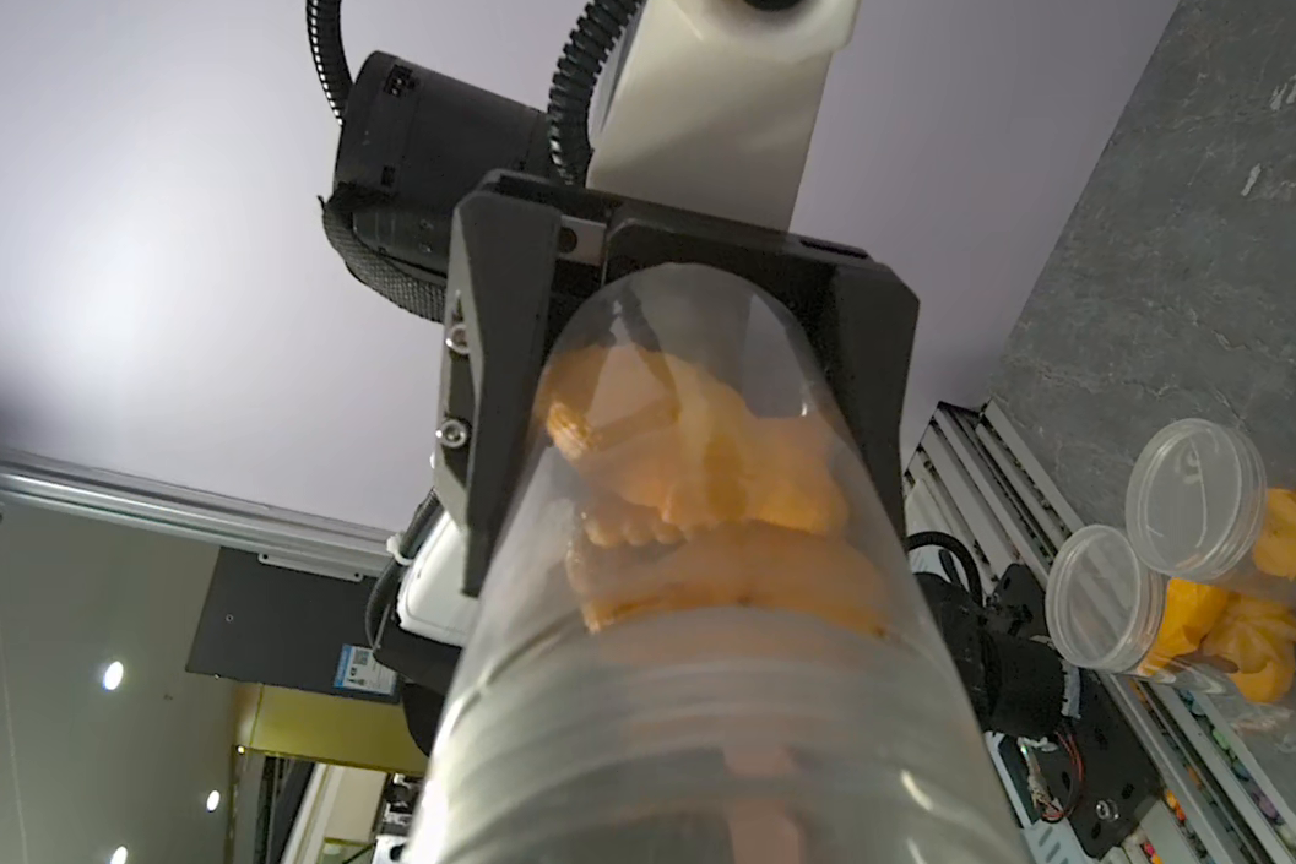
<question>How wide should I open the fingers to get around the lid at pixel (1199, 479)? Reply in plain English.</question>
<answer>2.2 in wide.</answer>
<question>I want to know how far the lid at pixel (1199, 479) is from the camera. Reply in plain English.</question>
<answer>Around 13.6 in.</answer>
